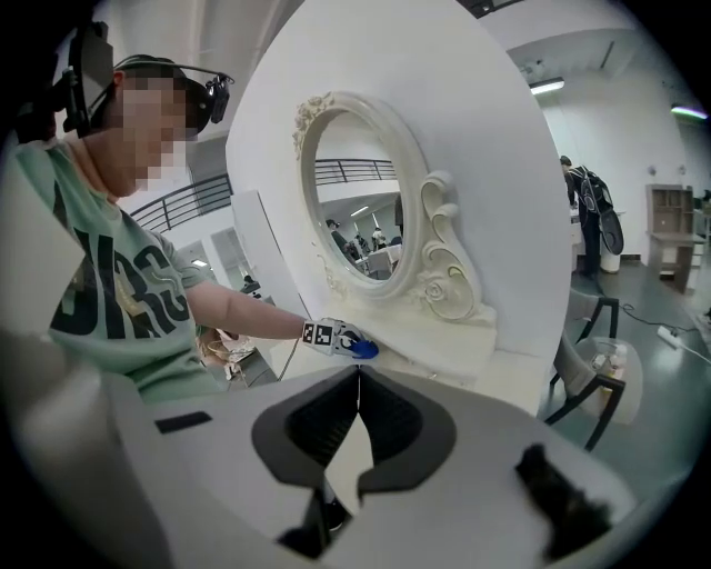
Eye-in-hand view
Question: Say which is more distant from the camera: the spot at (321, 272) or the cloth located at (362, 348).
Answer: spot at (321, 272)

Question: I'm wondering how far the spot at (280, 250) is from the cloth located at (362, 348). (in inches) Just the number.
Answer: 53.6

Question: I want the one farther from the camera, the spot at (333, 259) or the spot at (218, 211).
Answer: spot at (218, 211)

